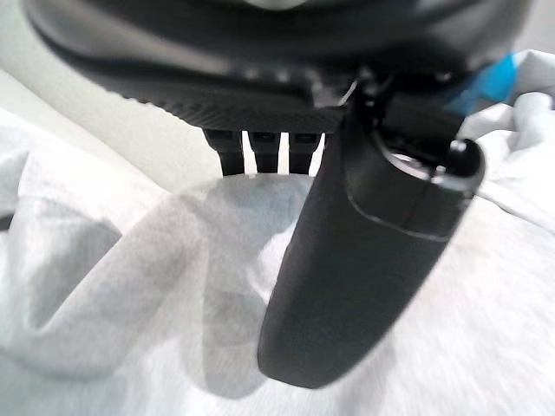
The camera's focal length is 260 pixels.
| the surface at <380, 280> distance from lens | 5.8 cm |
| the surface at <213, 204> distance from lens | 12.8 cm |
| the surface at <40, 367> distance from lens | 10.2 cm |
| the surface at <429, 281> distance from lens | 14.5 cm |
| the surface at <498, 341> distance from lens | 12.5 cm |
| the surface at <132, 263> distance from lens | 11.5 cm |
